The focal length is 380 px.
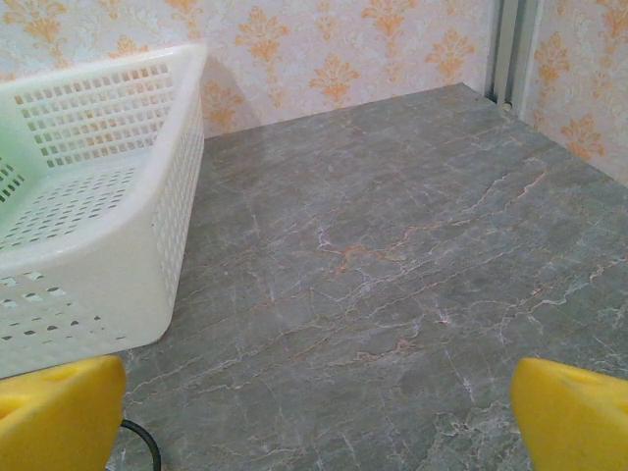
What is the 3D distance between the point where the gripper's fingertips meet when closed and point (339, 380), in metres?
0.110

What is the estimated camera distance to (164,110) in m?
0.422

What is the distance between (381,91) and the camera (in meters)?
0.473

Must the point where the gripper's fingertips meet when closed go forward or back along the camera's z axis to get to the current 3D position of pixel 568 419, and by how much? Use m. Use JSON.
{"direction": "back", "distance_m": 0.020}

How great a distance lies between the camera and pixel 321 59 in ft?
1.448

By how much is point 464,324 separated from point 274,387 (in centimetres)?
10.7

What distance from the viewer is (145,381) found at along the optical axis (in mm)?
213

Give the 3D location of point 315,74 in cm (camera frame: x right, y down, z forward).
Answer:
(-0.3, -18.6, 45.0)

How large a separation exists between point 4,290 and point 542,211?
0.308 metres

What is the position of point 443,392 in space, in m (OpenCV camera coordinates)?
(0.060, 0.076, 0.182)

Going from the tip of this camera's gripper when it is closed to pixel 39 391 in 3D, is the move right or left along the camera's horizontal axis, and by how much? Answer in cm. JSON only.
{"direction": "left", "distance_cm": 5.4}

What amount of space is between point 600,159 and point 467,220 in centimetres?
20.2

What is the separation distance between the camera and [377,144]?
0.385 m

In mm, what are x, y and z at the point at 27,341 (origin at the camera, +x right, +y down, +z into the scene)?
(-145, 55, 190)

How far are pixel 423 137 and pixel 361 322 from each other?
23.1cm

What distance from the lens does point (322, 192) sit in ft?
1.092

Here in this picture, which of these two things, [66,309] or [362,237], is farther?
[362,237]

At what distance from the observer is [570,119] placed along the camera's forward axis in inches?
15.61

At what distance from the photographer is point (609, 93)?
0.344 metres

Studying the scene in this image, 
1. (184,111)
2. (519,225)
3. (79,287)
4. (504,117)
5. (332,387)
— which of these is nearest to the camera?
(79,287)

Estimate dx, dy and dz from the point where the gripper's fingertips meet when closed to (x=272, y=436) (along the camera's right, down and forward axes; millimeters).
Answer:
(-22, 60, 85)

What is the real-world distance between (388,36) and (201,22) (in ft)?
0.677

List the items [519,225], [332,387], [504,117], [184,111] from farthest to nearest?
[504,117] → [519,225] → [184,111] → [332,387]

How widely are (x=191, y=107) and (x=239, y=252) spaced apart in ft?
0.355

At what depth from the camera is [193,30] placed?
40.5 centimetres

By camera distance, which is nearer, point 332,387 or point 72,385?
point 72,385

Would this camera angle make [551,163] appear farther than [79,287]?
Yes
